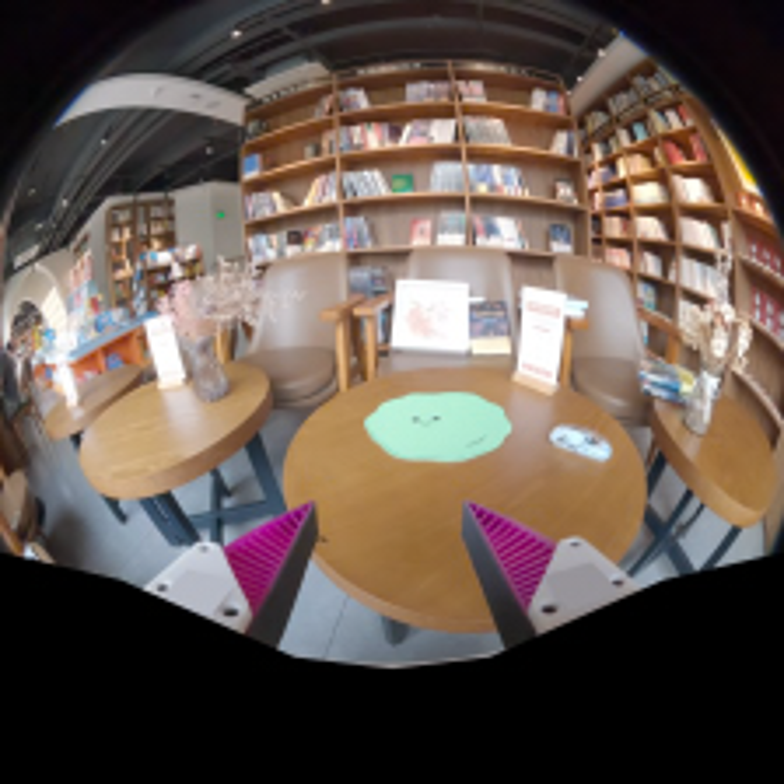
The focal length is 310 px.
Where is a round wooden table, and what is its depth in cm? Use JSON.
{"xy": [351, 519], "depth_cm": 34.5}
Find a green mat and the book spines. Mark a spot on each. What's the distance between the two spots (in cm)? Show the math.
Green mat: pixel (439, 425), depth ≈ 52.3 cm
Book spines: pixel (414, 134), depth ≈ 153.2 cm
Gap across the image ≈ 181.4 cm
Depth gap = 153.2 − 52.3 = 100.9 cm
Straight-line distance = √(gap across the image² + depth gap²) = √(181.4² + 100.9²) = 207.6 cm
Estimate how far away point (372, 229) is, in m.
2.115
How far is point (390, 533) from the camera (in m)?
0.324
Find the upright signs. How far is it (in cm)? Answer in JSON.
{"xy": [435, 316], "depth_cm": 117.4}
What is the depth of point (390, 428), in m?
0.519
